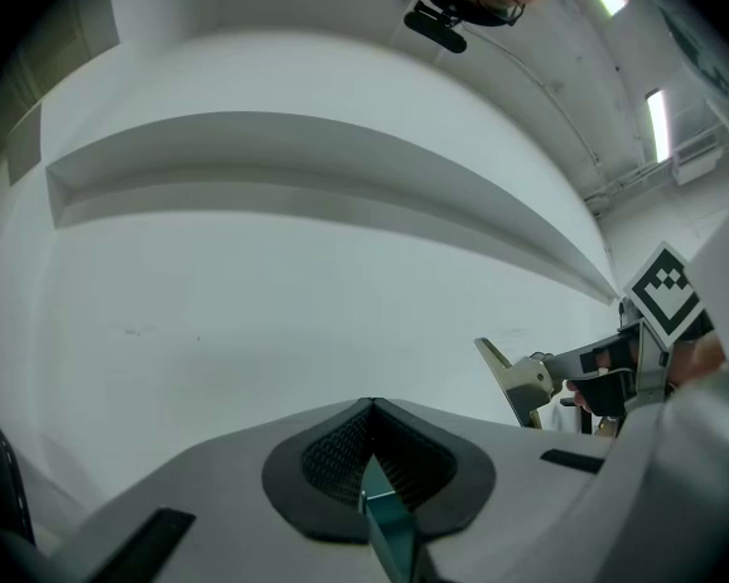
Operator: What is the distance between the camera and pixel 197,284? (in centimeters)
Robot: Estimated at 32.1 cm.
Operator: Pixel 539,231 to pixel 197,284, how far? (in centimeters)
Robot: 122.1 cm or so.
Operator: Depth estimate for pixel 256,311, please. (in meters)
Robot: 0.347 m or so.
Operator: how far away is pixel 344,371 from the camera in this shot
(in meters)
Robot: The depth is 0.365 m.
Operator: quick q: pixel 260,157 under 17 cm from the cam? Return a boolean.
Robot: false
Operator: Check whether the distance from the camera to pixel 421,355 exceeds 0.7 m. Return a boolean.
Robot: false
